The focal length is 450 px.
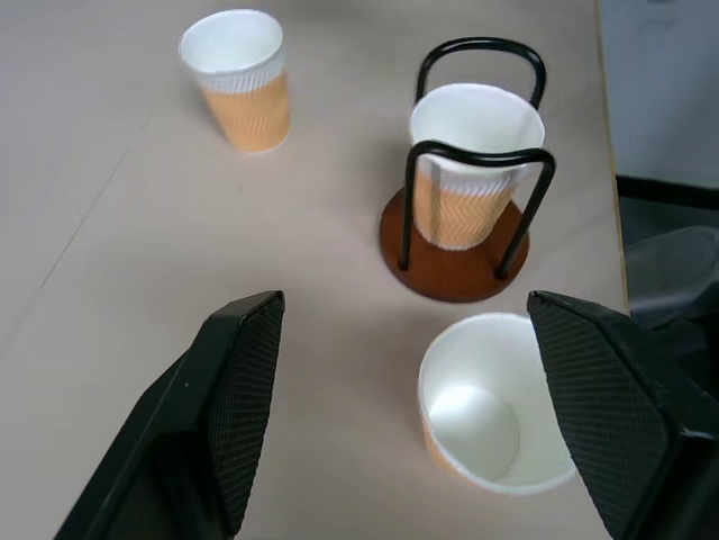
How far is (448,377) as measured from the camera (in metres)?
0.247

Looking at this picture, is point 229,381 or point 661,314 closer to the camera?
point 229,381

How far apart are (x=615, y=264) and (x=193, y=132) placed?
0.353 metres

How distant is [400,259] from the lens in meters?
0.297

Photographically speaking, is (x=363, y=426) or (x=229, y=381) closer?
(x=229, y=381)

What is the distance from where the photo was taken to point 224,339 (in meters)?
0.073

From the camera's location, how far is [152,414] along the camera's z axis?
0.204ft

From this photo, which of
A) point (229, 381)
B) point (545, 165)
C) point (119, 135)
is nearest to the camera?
point (229, 381)

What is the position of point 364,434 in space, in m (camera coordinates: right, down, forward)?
(0.003, 0.096, 0.260)

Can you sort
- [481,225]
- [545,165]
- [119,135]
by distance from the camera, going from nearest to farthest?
[545,165], [481,225], [119,135]

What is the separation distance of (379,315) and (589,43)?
34.0 centimetres

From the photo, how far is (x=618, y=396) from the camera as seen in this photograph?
6.9 centimetres

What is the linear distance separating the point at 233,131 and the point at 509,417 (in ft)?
0.934

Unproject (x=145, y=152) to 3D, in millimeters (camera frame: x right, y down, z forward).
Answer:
(-185, -103, 380)

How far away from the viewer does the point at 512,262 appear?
30.4 centimetres

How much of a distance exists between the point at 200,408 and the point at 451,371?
7.81 inches

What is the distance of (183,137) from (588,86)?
359 millimetres

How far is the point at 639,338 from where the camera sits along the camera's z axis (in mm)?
73

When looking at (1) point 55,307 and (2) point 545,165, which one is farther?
(1) point 55,307

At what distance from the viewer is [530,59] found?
0.782 feet

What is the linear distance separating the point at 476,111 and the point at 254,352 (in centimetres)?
23.1

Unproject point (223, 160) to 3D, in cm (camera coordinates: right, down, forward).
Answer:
(-11.4, -9.3, 36.9)

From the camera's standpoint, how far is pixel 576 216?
325 millimetres
